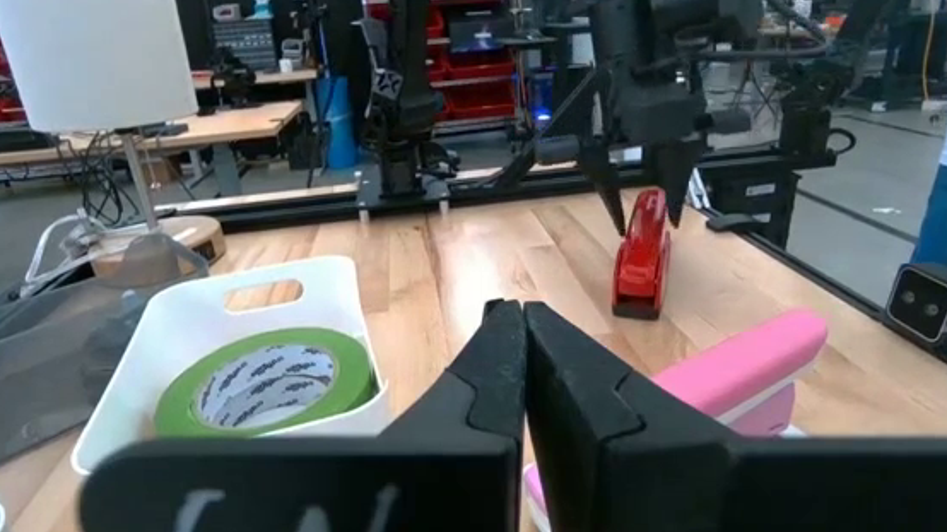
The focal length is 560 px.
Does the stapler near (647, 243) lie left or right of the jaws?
My answer: right.
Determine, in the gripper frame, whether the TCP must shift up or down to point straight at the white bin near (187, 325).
Go down.
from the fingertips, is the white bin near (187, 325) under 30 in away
Yes
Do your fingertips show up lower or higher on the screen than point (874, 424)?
In the frame, the fingertips appear higher than point (874, 424).
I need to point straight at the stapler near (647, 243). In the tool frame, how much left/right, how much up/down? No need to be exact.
It's 5 in to the right and 5 in down in the gripper's frame.
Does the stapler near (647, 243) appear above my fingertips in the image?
Yes.
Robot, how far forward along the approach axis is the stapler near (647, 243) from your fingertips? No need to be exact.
14 in along the approach axis.
